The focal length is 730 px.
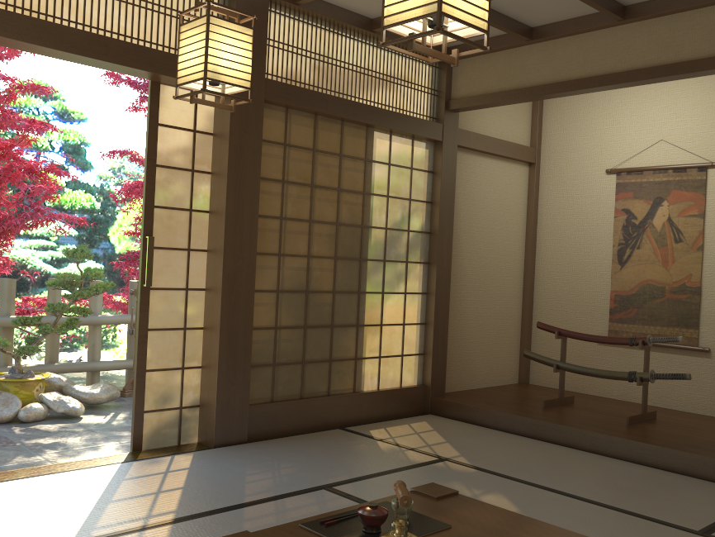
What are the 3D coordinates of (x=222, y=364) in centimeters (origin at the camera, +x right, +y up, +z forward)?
(-85, -60, 460)

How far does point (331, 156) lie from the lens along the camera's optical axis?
5275 millimetres

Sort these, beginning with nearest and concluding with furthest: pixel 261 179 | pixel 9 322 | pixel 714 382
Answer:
1. pixel 261 179
2. pixel 714 382
3. pixel 9 322

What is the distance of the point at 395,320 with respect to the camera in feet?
19.0

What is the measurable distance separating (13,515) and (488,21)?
2.84m

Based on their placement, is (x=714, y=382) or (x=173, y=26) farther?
(x=714, y=382)

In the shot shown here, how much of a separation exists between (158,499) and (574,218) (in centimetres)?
457

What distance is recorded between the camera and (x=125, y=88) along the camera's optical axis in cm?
1054

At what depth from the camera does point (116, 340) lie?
1058 cm

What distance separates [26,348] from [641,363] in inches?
196

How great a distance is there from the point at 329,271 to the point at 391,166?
3.35 ft

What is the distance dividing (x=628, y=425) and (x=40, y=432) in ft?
13.7

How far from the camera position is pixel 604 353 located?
21.0ft

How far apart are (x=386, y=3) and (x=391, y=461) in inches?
120

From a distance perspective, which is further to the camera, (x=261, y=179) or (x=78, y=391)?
(x=78, y=391)

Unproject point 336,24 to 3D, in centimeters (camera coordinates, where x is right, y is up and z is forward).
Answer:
(-15, 175, 524)

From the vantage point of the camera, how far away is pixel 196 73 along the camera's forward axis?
284cm

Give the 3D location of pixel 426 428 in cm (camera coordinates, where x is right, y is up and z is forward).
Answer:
(51, -118, 540)

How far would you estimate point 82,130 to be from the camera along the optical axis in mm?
10254

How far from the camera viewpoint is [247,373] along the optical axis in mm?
4731

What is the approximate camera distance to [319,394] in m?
5.28

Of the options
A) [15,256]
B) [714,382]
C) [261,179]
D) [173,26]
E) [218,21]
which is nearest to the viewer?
[218,21]
